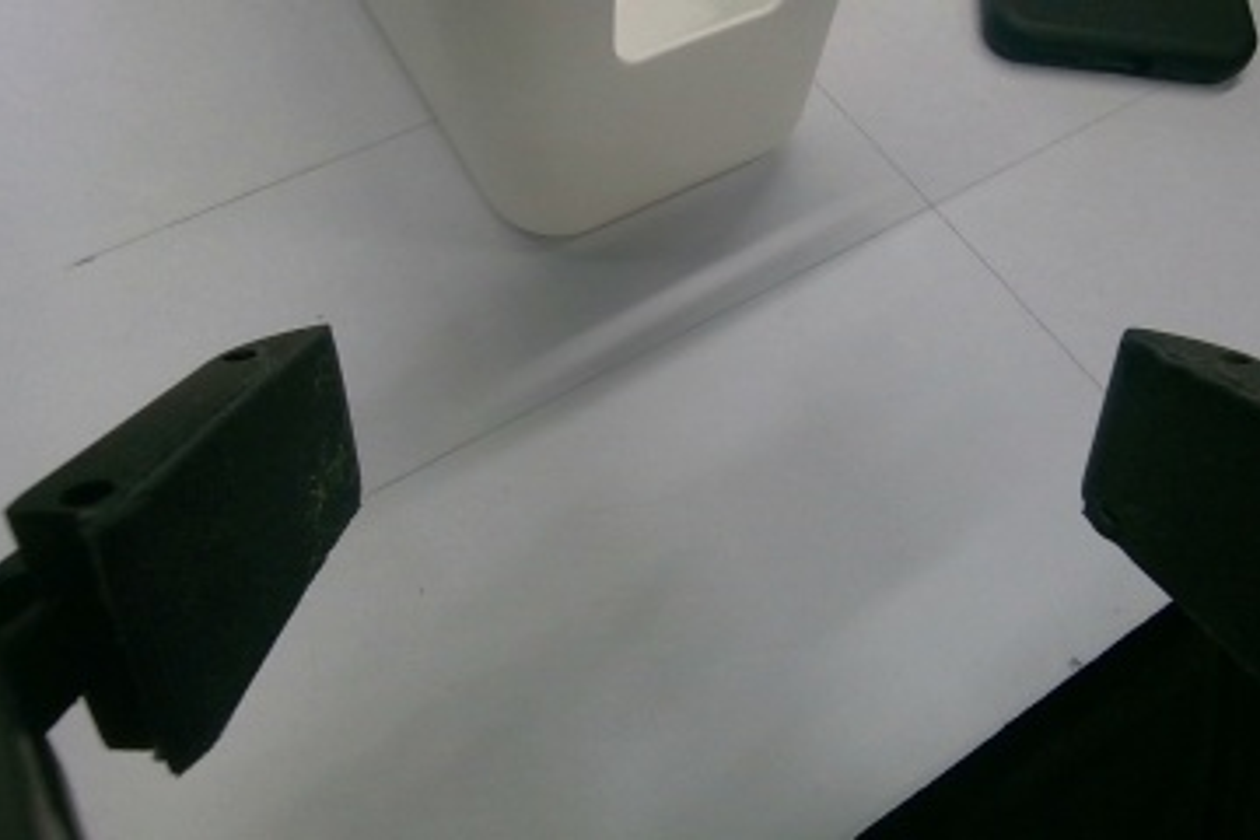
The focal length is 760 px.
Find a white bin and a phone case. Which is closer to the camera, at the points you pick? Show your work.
White bin: pixel (603, 96), depth ≈ 15.0 cm
Phone case: pixel (1163, 40), depth ≈ 22.0 cm
Compare the depths: 15.0 < 22.0
Answer: white bin
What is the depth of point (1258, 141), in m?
0.218
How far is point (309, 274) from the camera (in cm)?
18.7
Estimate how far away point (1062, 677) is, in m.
0.153
